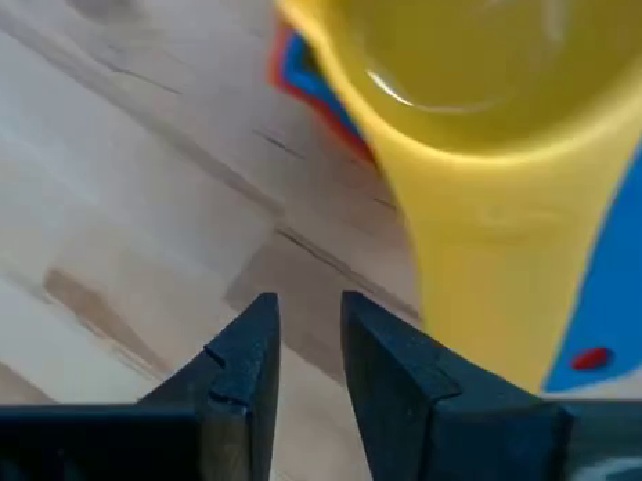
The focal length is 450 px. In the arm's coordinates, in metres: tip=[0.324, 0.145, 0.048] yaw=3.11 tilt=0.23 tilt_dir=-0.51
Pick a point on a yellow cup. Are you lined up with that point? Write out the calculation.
Yellow cup: pixel (471, 108)
Where the gripper would land: (333, 247)
Offset right in the image ≈ 0.040 m
Offset up in the image ≈ 0.048 m
Image right, in the arm's axes = (cos(yaw), sin(yaw)) = (cos(3.11), sin(3.11)) = (-1.000, 0.032)
Image up, in the arm's axes = (-sin(yaw), cos(yaw)) = (-0.032, -1.000)
Move = offset right × image right + offset up × image up = 0.040 × (-1.000, 0.032) + 0.048 × (-0.032, -1.000) = (-0.042, -0.047) m
New position = tip + move = (0.324, 0.145) + (-0.042, -0.047) = (0.282, 0.098) m
Length of the move = √((-0.042)² + (-0.047)²) = 0.063 m
Lined up (within 0.02 m)? 0.063 ≥ 0.02, so no
